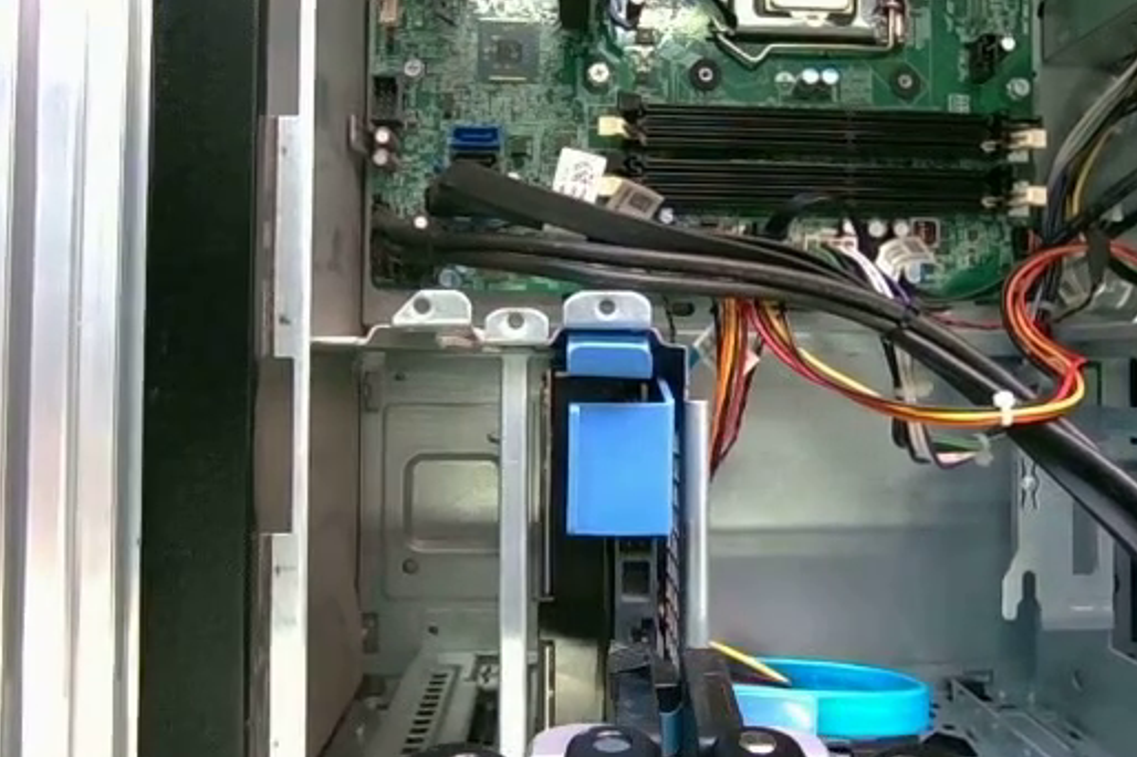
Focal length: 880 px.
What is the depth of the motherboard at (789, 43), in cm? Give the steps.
True size ~ 24.7 cm
Edge pixels: (370, 43), (1031, 43)
Apparent size = 1031 - 370 = 661 px
Distance = focal length * true size / apparent size = 880 * 24.7 / 661 = 32.9 cm
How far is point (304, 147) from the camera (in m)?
0.161
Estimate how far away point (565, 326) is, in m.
0.173
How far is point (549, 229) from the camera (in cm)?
25.1
